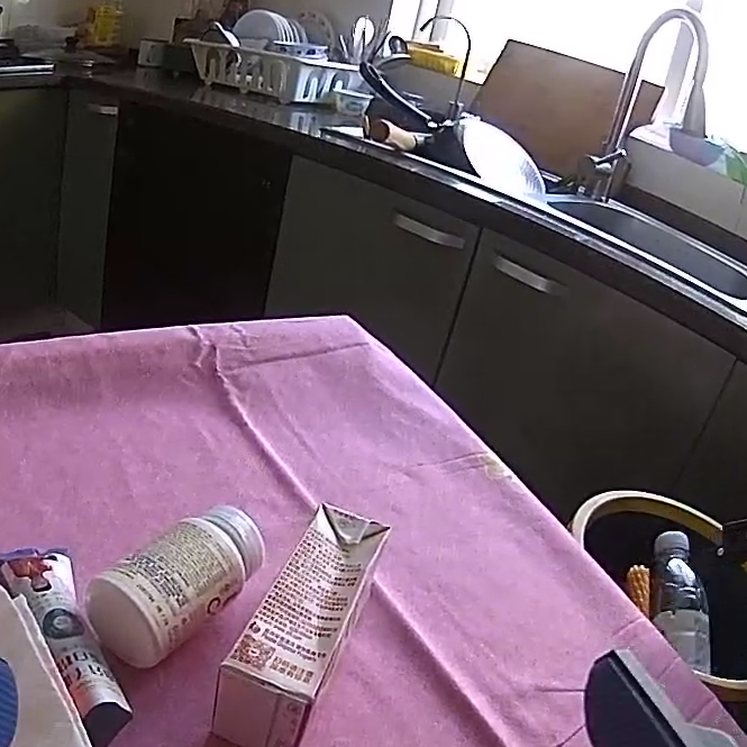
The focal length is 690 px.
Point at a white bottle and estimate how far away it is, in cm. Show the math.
Location: (176, 581)
Opposite edges: (150, 540), (203, 621)
Size in the image = √((203 - 150)² + (621 - 540)²) = 97 px
Actual size ≈ 4.3 cm
Depth = focal length × actual size / size in the image = 690 × 4.3 / 97 = 30.6 cm
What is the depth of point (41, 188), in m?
1.73
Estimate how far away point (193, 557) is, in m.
0.31
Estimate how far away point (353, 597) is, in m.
0.29
